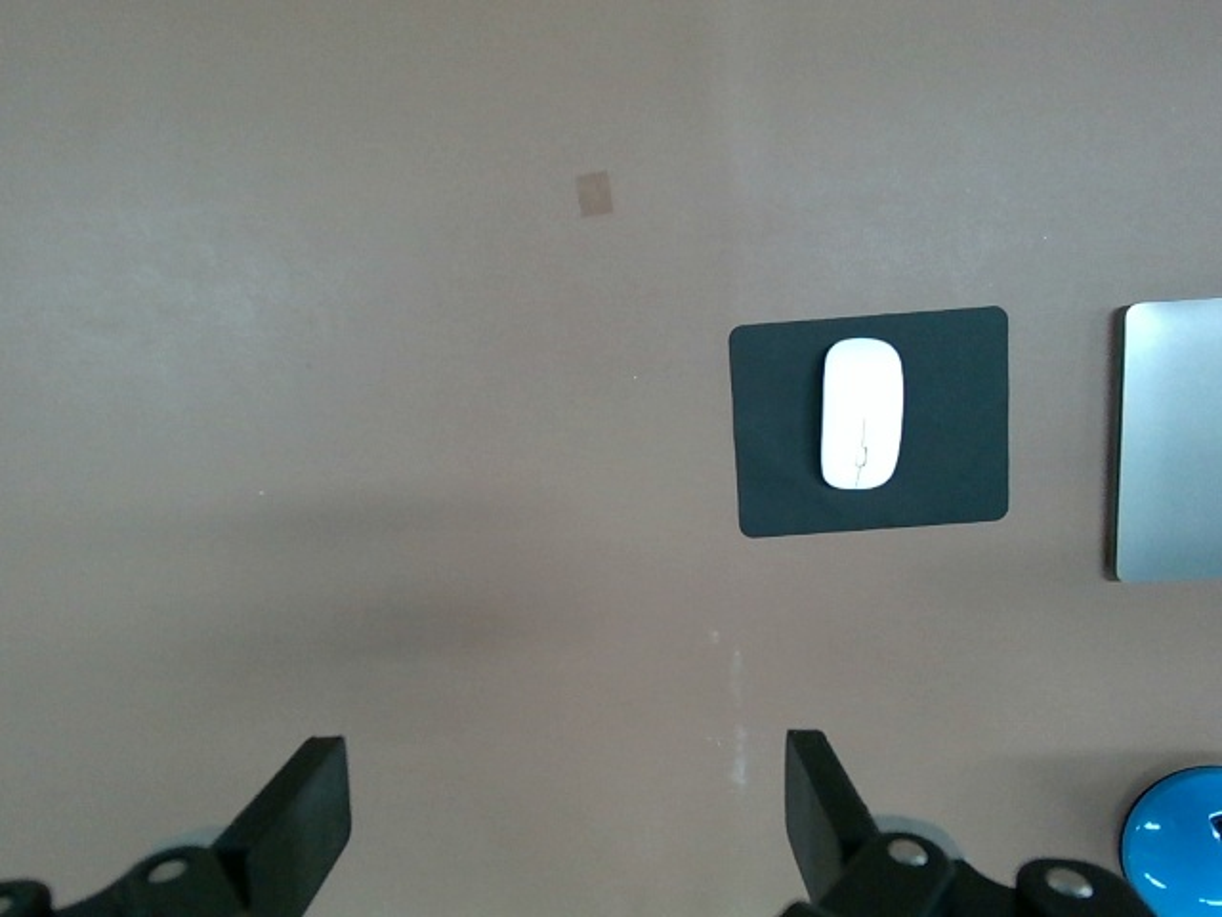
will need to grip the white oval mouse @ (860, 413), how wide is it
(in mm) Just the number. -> 60
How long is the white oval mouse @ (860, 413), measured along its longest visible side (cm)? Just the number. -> 11
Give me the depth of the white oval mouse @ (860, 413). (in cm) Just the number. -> 54
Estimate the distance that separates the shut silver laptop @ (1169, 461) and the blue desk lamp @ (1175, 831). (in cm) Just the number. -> 30
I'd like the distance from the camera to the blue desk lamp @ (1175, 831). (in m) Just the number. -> 0.58
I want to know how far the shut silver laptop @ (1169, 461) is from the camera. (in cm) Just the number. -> 55
